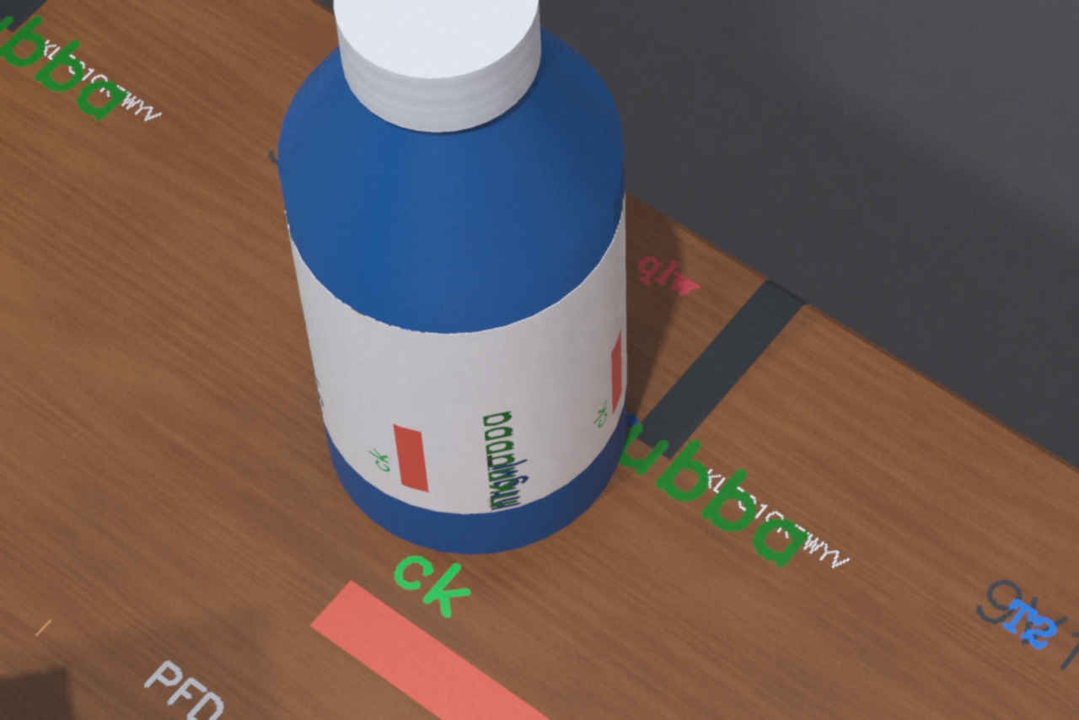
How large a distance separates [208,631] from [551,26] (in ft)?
1.799

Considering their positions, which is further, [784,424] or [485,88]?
[784,424]

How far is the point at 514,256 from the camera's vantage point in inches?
17.69

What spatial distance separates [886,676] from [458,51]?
14.5 centimetres

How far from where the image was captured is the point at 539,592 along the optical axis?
51.7 centimetres

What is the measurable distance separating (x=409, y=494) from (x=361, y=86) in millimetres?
96

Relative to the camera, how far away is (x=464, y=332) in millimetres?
460

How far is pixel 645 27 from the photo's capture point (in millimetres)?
995

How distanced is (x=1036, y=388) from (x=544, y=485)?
20.40 inches

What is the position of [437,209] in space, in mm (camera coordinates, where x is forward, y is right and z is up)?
(444, -15, 23)

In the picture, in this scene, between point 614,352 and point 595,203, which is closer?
point 595,203

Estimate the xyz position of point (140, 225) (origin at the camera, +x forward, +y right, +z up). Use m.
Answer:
(0.561, -0.076, 0.026)

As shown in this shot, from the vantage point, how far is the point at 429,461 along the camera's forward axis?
49.5 centimetres

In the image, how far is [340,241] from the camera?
452 mm

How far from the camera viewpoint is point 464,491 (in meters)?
0.503

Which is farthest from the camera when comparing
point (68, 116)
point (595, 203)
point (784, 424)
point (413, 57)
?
point (68, 116)

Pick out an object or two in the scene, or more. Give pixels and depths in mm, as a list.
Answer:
- bottle (461,269): 448 mm

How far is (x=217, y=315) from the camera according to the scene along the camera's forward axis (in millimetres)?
550
